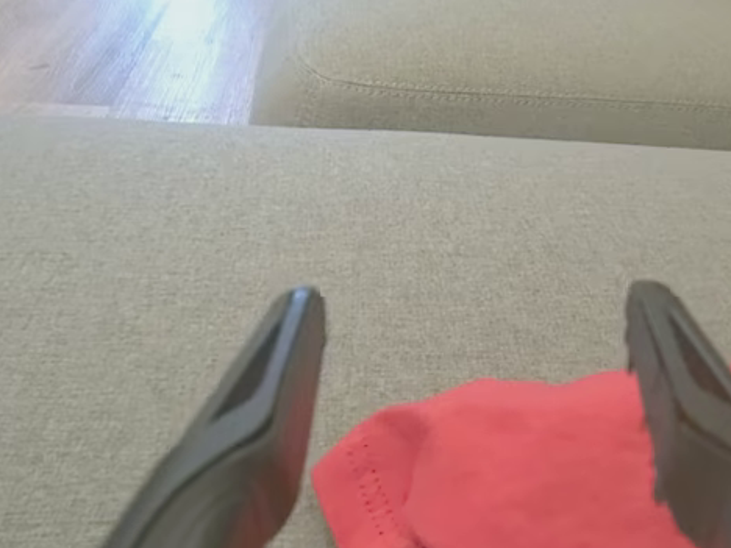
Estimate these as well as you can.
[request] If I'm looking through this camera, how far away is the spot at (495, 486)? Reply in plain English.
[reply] Maybe 183 mm.
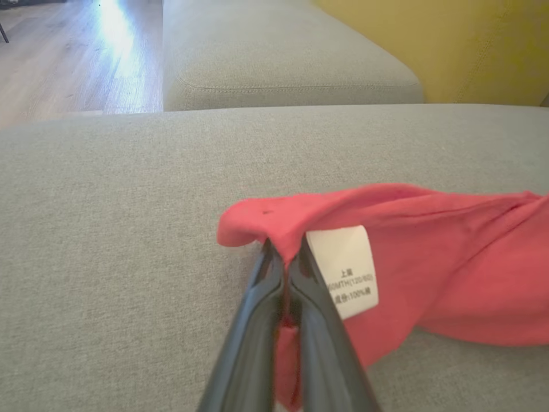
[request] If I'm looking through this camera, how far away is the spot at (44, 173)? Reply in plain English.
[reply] Maybe 254 mm.
